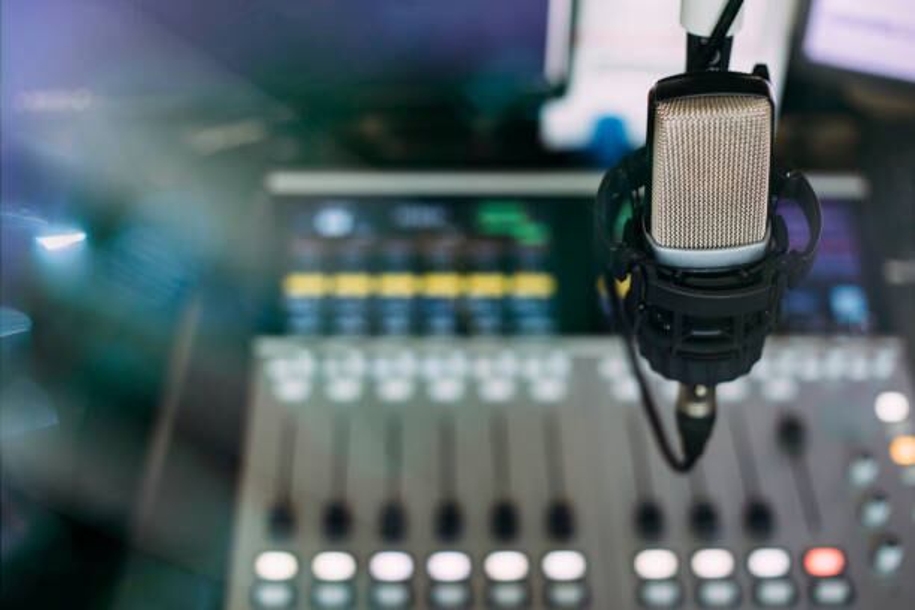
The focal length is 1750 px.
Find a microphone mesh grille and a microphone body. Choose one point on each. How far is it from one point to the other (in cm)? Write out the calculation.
Microphone mesh grille: pixel (710, 171), depth ≈ 76.4 cm
Microphone body: pixel (706, 228), depth ≈ 77.1 cm
Offset in the image plane ≈ 2.5 cm
Depth offset = 77.1 - 76.4 = 0.7 cm
Straight-line distance = √(offset in the image plane² + depth offset²) = √(2.5² + 0.7²) = 2.6 cm
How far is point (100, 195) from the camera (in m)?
1.113
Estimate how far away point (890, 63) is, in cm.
104.8
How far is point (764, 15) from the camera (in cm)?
104.6
